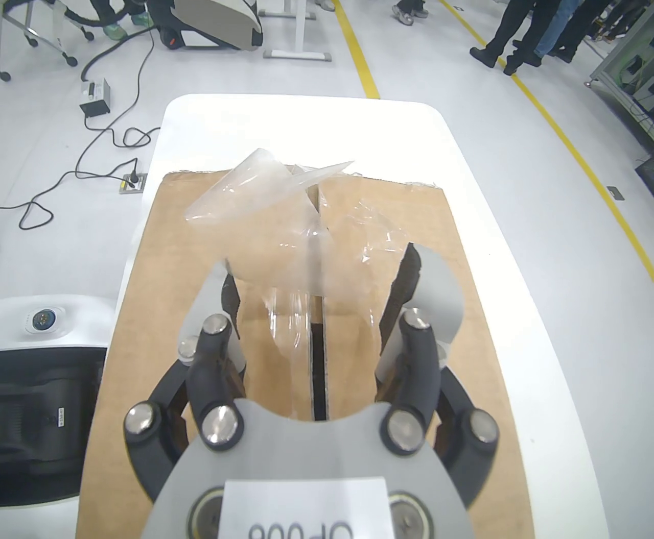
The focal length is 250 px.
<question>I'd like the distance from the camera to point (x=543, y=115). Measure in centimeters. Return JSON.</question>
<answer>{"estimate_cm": 181.3}</answer>
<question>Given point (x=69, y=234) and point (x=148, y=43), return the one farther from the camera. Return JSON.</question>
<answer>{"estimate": "point (x=148, y=43)"}</answer>
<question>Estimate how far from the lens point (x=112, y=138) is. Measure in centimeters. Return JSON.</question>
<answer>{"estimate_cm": 117.1}</answer>
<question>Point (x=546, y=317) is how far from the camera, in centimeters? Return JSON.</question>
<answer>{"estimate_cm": 108.1}</answer>
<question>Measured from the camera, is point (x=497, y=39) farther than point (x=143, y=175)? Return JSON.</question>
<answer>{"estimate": true}</answer>
